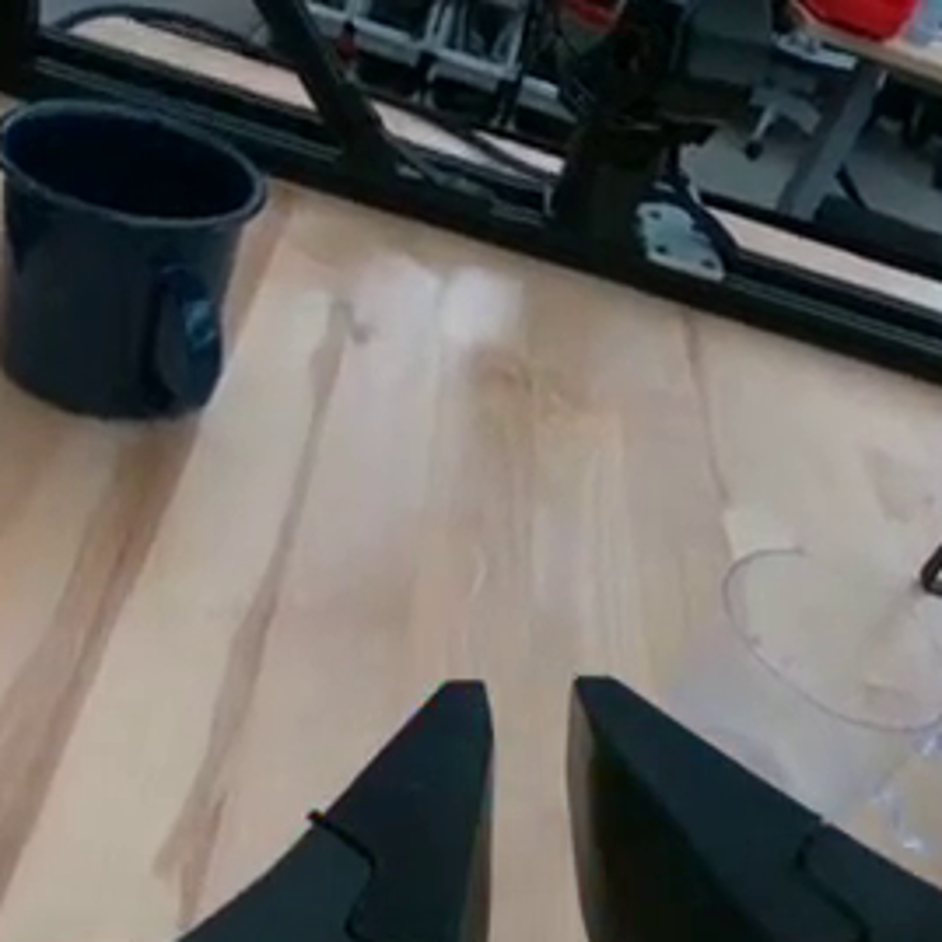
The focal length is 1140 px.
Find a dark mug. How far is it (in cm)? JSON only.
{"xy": [134, 337], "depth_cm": 41.5}
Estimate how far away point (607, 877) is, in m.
0.088
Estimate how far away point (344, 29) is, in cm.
206.0
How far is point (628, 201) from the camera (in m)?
0.661
